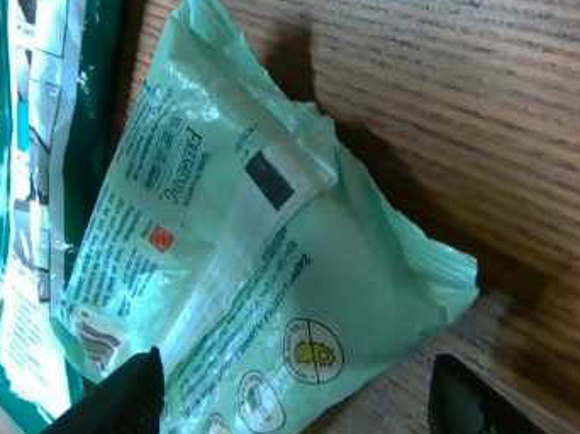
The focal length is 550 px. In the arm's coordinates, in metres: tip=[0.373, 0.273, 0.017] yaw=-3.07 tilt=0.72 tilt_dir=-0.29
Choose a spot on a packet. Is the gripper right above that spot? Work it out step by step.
Packet: pixel (256, 267)
Where the gripper would land: (309, 369)
Offset right in the picture: about -0.013 m
Offset up in the picture: about 0.017 m
Picture right, in the arm's axes = (cos(yaw), sin(yaw)) = (cos(-3.07), sin(-3.07)) = (-0.997, -0.072)
Picture up, in the arm's axes = (-sin(yaw), cos(yaw)) = (0.072, -0.997)
Move = offset right * picture right + offset up * picture up = -0.013 * (-0.997, -0.072) + 0.017 * (0.072, -0.997) = (0.014, -0.016) m
New position = tip + move = (0.373, 0.273) + (0.014, -0.016) = (0.387, 0.257) m
Distance to move = sqrt(0.014^2 + (-0.016)^2) = 0.021 m
Lined up (within 0.02 m)? 0.021 >= 0.02, so no
